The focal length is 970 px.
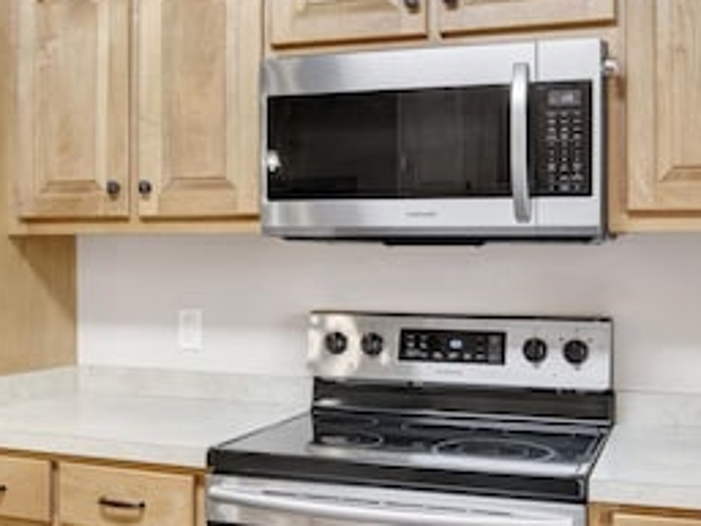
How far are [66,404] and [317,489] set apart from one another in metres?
0.94

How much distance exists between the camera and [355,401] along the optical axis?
8.12 ft

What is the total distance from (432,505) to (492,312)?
72 centimetres

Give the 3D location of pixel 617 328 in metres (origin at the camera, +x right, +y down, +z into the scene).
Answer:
(0.64, 0.16, 2.37)

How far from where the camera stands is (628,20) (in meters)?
2.06

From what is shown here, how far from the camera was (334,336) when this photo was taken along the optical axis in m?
2.51

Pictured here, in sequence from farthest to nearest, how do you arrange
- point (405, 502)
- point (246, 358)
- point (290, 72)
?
point (246, 358), point (290, 72), point (405, 502)

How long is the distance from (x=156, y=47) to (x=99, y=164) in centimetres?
33

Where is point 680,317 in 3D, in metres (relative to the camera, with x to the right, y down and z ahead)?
(0.78, 0.13, 2.32)

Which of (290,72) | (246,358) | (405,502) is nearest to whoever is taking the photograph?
(405,502)

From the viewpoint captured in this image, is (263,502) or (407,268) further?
(407,268)

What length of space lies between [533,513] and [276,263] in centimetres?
113

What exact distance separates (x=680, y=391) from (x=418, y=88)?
95cm

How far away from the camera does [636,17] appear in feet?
6.74

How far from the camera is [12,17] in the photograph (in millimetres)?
2555

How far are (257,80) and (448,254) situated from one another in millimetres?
653

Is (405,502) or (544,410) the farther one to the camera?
(544,410)

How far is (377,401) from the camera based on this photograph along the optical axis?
245 cm

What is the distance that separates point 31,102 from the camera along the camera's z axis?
2.54 meters

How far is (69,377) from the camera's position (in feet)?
9.28

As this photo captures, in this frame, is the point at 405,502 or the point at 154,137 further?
the point at 154,137

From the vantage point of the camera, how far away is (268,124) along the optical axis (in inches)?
88.2

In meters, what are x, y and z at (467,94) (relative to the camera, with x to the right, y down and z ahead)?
(0.25, -0.36, 2.08)
